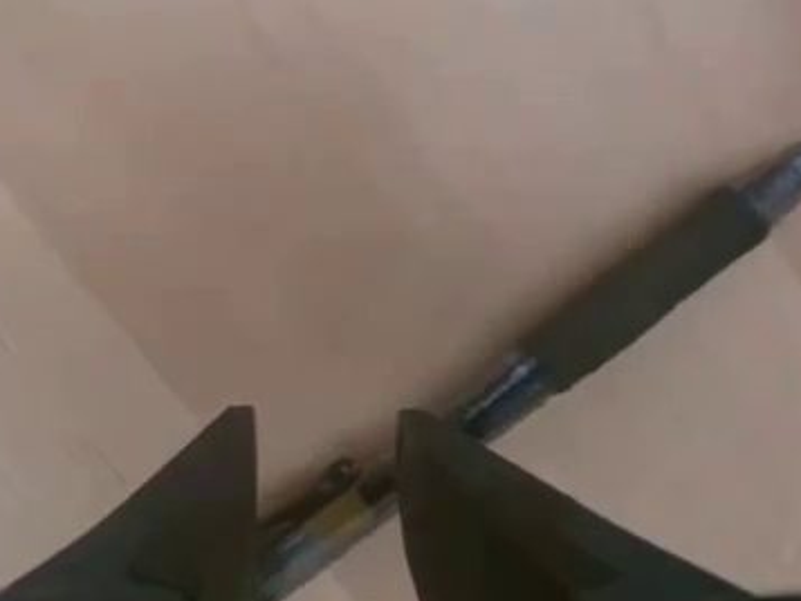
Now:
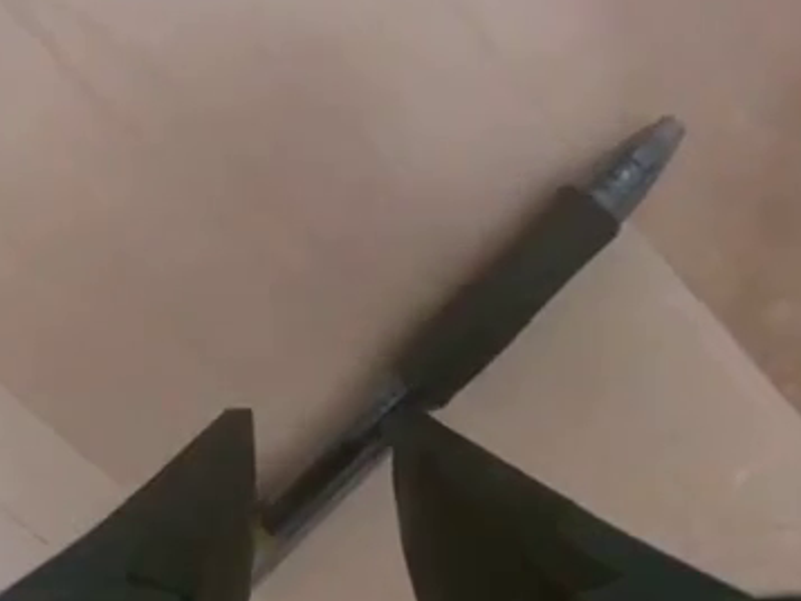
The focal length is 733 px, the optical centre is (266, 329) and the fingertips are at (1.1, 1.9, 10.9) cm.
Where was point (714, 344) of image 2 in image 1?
out of view
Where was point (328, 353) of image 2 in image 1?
[458, 321]
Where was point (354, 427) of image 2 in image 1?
[480, 396]
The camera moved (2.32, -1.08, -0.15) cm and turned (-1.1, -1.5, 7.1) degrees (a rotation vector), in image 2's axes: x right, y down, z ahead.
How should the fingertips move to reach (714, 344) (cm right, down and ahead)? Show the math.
In image 1: out of view, so can't triangulate
Depth ≈ 12.0 cm
Right of the camera = (x − centre x) × depth ÷ focal length = (714 − 266) × 12.0 ÷ 733 = 7.3 cm
Down from the camera = (y − centre y) × depth ÷ focal length = (344 − 329) × 12.0 ÷ 733 = 0.2 cm
Offset = (right, down, depth) − fingertips = (7.3, 0.2, 12.0) − (1.1, 1.9, 10.9) = (6.2, -1.7, 1.1) cm
If I closed now, would that point be between the fingertips? no
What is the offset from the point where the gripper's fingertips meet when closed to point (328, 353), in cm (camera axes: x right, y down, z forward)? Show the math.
In image 1: (458, 321)
Lens distortion: small
Without the rotation = (458, 321) rotated by (1.1, 1.5, -7.1) degrees = (475, 282)
Parallax in x = 475 − 328 = 147 px
Pixels from centre = 475 − 266 = 209 px
Depth = (focal length × move right − pixels from centre × move ahead) ÷ parallax = (733 × 2.32 − 209 × (-0.15)) ÷ 147 = (1700.56 − (-31.35)) ÷ 147 = 1731.91 ÷ 147 = 11.8 cm
Right of the camera = (x − centre x) × depth ÷ focal length = (328 − 266) × 11.8 ÷ 733 = 1.0 cm
Down from the camera = (y − centre y) × depth ÷ focal length = (353 − 329) × 11.8 ÷ 733 = 0.4 cm
Offset = (right, down, depth) − fingertips = (1.0, 0.4, 11.8) − (1.1, 1.9, 10.9) = (-0.1, -1.5, 0.9) cm
If I closed now, would that point be between the fingertips? maybe
